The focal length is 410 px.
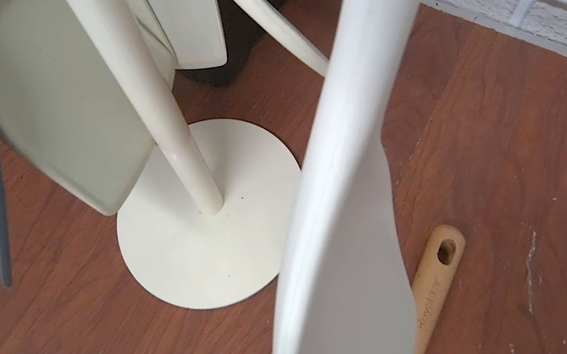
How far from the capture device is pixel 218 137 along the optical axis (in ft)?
1.065

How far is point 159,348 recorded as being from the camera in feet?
0.868

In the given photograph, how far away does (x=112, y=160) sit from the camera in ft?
0.633

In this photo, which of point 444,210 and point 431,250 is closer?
point 431,250

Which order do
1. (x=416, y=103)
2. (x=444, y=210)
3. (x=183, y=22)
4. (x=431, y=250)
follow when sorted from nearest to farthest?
(x=183, y=22)
(x=431, y=250)
(x=444, y=210)
(x=416, y=103)

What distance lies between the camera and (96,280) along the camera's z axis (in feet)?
0.943

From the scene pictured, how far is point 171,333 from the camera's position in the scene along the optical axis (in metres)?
0.267

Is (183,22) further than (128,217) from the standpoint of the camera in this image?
No

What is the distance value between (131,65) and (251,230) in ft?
0.501

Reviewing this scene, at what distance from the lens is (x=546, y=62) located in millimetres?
343

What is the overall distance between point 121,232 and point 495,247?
26.2 cm

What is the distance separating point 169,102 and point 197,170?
62mm

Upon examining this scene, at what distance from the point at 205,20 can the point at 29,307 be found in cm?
21.8

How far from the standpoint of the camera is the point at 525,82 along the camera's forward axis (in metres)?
0.336

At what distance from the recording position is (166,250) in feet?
0.947

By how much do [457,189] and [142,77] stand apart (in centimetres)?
23.0

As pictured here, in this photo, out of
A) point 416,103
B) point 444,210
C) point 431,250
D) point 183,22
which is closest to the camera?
point 183,22

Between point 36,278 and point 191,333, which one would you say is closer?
point 191,333

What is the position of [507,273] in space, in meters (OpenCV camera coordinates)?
(0.148, 0.059, 0.269)

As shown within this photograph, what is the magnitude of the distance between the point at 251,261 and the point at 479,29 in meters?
0.282

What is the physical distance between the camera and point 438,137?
1.042ft

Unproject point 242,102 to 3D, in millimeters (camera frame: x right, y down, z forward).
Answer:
(-34, -58, 339)

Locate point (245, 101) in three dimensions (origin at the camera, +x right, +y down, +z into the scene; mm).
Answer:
(-32, -59, 340)
